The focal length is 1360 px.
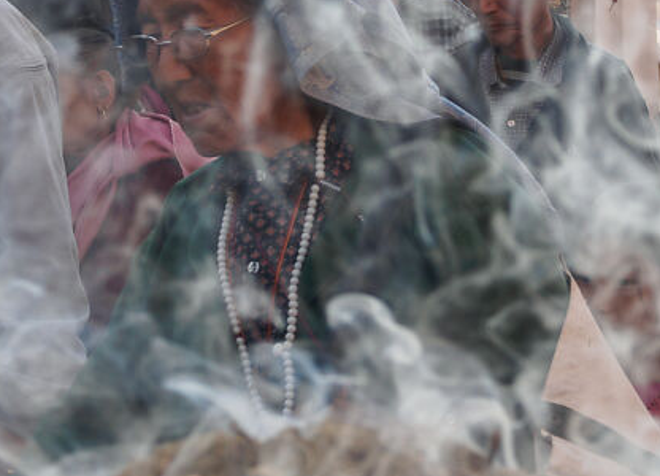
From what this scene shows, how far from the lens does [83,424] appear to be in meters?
2.26

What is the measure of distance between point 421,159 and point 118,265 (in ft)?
5.57

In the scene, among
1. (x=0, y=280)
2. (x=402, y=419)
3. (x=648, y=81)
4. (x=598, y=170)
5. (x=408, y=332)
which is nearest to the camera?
(x=402, y=419)

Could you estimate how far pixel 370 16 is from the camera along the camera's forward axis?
2.30 metres

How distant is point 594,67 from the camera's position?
4032mm

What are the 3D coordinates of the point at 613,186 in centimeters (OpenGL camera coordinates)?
(80, 15, -381)

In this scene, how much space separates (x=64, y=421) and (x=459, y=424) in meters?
0.72

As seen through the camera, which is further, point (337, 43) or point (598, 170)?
point (598, 170)

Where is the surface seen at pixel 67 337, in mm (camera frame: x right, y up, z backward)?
(-554, -212, -2958)

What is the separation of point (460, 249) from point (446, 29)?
9.52 ft

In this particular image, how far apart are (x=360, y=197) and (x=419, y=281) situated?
0.59 ft

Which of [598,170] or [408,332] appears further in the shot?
[598,170]

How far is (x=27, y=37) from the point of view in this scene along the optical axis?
10.1 feet

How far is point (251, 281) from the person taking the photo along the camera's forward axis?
2.26 meters

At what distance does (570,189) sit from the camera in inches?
149

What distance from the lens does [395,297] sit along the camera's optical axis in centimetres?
218

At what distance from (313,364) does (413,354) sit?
16cm

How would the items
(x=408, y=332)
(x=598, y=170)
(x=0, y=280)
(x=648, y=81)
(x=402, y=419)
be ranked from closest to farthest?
1. (x=402, y=419)
2. (x=408, y=332)
3. (x=0, y=280)
4. (x=598, y=170)
5. (x=648, y=81)

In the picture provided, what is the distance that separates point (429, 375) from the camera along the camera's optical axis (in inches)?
82.3

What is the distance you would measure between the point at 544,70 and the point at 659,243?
2.58ft

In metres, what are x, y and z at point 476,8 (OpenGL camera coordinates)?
(0.46, 0.71, -4.24)

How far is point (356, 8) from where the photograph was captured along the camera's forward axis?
2279mm

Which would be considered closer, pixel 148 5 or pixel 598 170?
pixel 148 5
